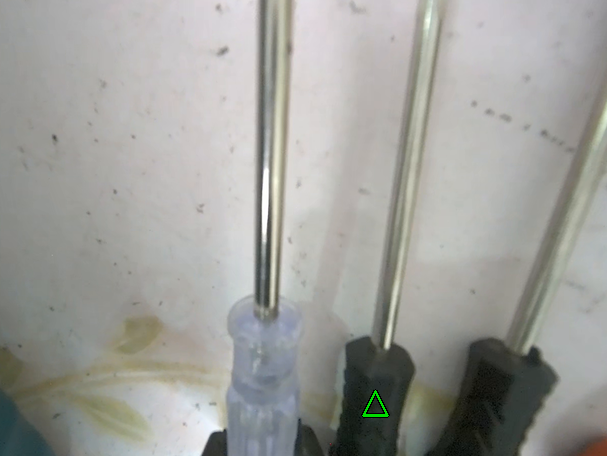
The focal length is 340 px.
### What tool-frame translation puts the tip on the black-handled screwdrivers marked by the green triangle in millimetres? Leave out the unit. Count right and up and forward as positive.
[28, 23, -5]

